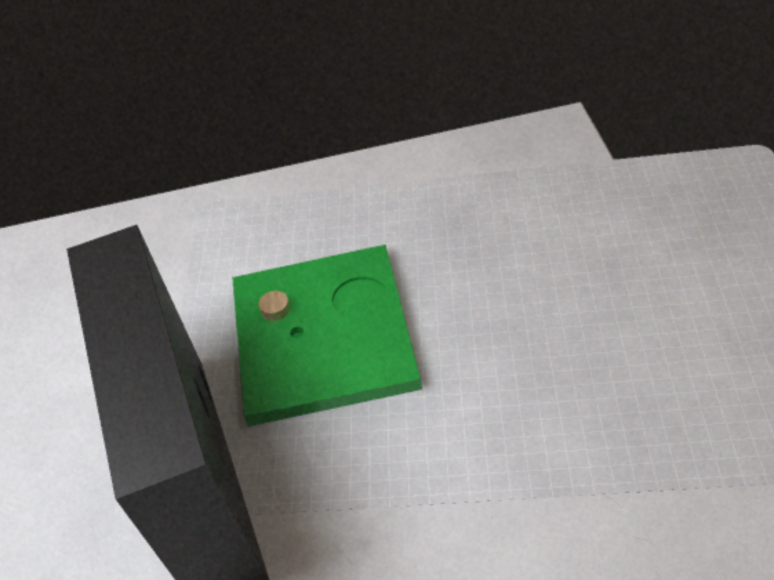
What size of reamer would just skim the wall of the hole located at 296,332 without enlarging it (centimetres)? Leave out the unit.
1.0
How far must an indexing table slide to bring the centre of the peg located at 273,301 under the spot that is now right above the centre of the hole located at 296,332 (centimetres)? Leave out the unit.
2.7
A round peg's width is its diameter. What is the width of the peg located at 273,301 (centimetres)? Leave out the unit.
2.0
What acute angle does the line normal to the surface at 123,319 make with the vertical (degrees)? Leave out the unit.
0
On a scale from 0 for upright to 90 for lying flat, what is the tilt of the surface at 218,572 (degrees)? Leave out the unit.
0
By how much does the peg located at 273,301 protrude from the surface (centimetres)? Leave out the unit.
0.8
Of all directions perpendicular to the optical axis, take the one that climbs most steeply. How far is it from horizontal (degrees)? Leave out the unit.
43
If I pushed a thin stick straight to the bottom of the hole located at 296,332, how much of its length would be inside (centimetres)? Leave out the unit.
0.6
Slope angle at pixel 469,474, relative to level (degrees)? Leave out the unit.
0
